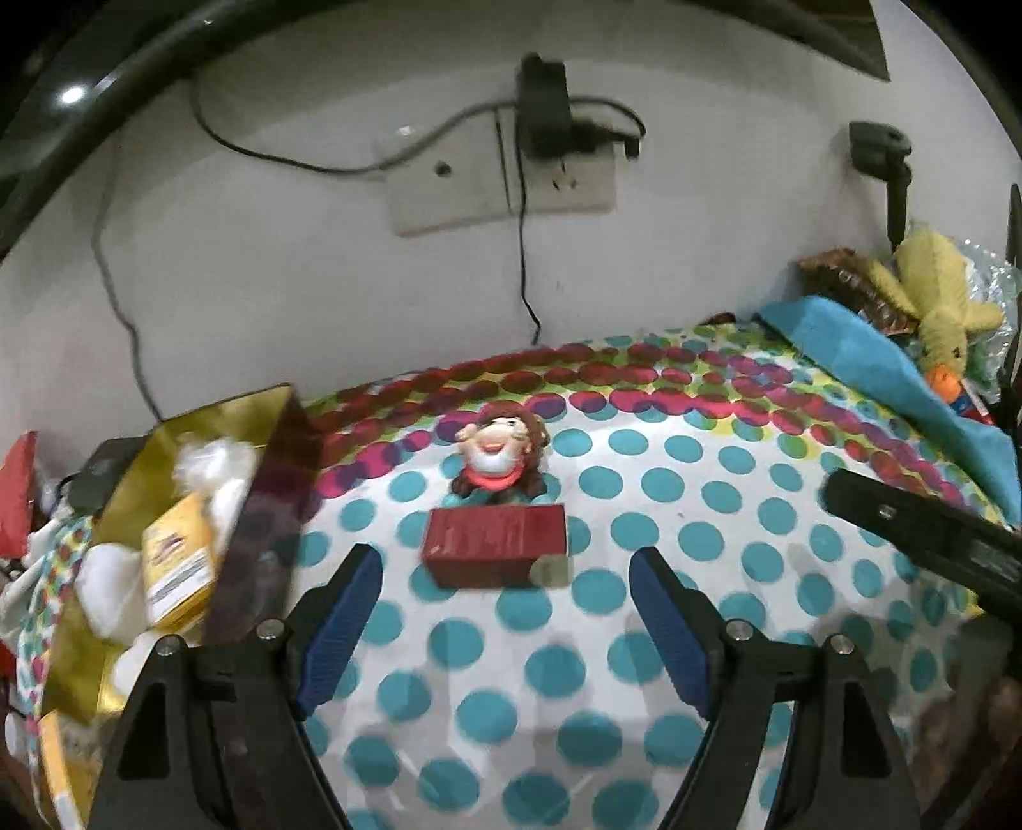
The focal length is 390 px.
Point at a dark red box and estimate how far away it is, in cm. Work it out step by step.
Pixel: (491, 546)
Opposite edges: (422, 547), (565, 544)
Apparent span = √((565 − 422)² + (547 − 544)²) = 143 px
True span ≈ 6.0 cm
Distance from the camera = focal length × true span ÷ apparent span = 390 × 6.0 ÷ 143 = 16.4 cm
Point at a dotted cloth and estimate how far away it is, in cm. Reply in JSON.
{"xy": [477, 707], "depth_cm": 13.1}
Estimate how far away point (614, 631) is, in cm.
14.9
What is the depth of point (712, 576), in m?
0.158
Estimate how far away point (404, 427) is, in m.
0.272
